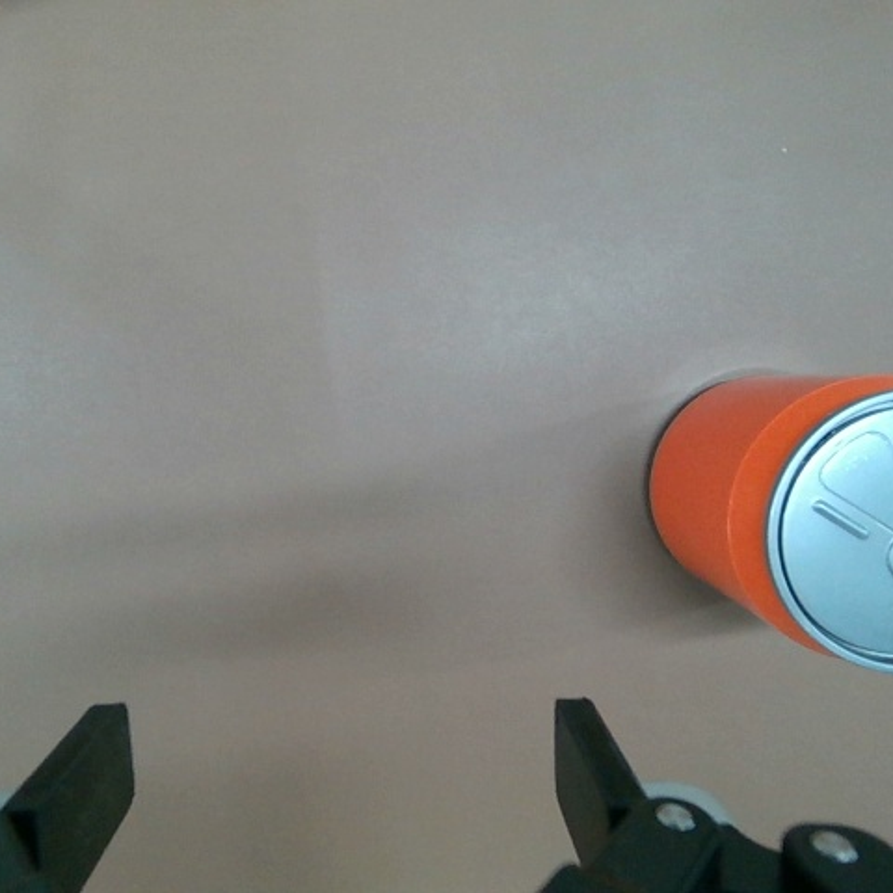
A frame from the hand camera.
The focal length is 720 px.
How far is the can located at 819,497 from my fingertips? Approx. 0.355 m.
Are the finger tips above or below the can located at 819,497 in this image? Below.
